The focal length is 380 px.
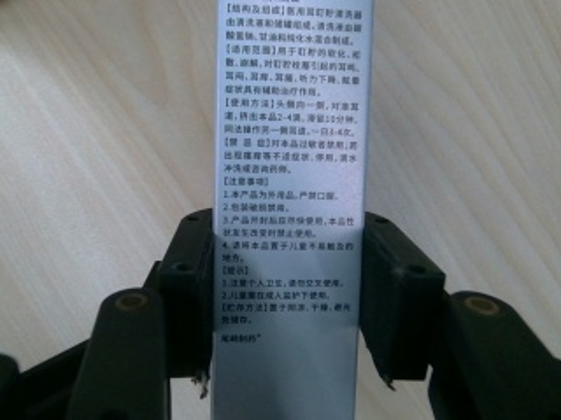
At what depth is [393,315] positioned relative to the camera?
0.253 ft

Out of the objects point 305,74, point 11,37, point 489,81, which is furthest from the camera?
point 489,81

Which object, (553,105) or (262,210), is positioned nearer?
(262,210)

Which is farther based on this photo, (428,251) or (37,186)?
(428,251)

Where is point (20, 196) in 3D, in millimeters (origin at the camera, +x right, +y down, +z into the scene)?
(-123, -6, 168)

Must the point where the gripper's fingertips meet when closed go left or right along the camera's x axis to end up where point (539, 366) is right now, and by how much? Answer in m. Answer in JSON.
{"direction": "right", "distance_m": 0.039}

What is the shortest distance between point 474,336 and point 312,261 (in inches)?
1.45

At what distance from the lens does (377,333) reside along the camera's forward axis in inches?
3.32

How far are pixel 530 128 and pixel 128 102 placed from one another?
197mm

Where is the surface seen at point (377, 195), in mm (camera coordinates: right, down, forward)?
(47, -7, 193)

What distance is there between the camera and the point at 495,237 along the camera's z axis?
0.203 meters

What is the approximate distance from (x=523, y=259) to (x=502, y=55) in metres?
0.103

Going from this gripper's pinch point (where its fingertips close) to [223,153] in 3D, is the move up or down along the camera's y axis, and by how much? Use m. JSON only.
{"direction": "up", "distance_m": 0.020}

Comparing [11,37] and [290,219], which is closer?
[290,219]

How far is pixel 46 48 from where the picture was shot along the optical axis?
6.50 inches

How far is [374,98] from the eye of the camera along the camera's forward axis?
7.45 inches

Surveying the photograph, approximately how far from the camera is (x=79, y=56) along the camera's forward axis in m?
0.168

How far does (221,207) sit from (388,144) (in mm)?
127

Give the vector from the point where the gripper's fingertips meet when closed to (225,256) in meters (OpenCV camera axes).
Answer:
(-0.011, 0.004, -0.024)

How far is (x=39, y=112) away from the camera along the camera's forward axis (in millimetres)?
167

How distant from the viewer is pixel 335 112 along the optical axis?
0.296ft

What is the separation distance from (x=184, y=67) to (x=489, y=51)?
148 millimetres

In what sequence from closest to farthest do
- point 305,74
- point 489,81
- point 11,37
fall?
point 305,74 → point 11,37 → point 489,81

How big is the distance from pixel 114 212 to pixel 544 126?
21.6 cm

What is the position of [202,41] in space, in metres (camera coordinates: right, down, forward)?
(-0.037, -0.079, 0.175)

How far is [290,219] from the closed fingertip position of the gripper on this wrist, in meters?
0.023

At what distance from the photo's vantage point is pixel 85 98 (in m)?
0.169
